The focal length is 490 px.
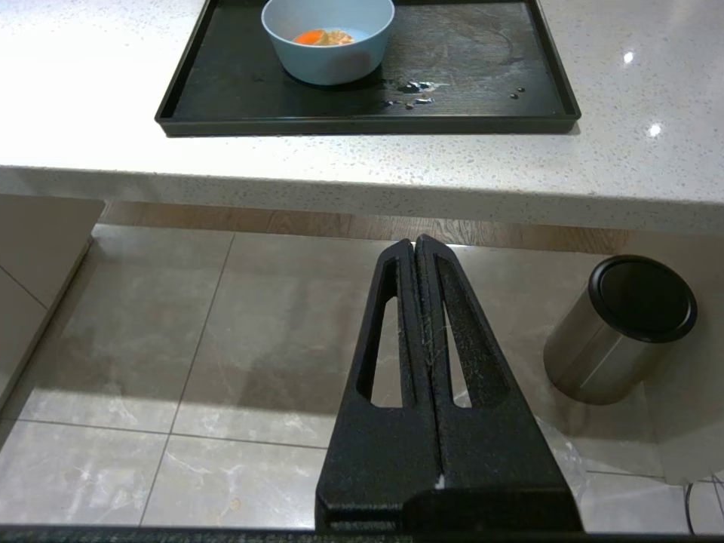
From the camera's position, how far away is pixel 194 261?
4.765ft

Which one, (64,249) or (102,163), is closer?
(102,163)

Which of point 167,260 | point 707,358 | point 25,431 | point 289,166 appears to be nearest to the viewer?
point 289,166

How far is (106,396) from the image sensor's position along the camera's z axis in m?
1.20

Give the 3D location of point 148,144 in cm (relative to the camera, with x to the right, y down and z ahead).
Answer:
(-18.5, -11.1, 43.0)

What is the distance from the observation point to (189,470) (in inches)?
43.15

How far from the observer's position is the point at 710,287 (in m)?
0.94

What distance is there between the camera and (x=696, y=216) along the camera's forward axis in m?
0.39

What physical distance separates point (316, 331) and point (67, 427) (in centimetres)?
62.5

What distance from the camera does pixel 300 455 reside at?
3.641 ft

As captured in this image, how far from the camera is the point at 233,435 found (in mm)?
1141

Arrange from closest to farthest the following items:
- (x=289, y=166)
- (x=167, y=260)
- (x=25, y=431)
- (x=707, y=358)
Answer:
(x=289, y=166), (x=707, y=358), (x=25, y=431), (x=167, y=260)

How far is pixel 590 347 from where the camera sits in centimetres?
102.0

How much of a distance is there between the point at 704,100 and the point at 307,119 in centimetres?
37.6

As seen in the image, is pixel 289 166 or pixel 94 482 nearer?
pixel 289 166

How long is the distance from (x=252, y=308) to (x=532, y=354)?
0.76 meters

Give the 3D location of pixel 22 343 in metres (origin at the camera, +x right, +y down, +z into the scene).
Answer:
(-0.795, 0.169, 1.159)

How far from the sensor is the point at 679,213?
1.271ft

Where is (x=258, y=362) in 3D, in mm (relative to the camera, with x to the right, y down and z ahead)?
(-262, 232, 1251)

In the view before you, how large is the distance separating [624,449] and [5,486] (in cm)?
138.5

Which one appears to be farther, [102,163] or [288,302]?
[288,302]

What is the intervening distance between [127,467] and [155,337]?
13.08 inches

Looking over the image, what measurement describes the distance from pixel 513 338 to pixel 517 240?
1.143 ft
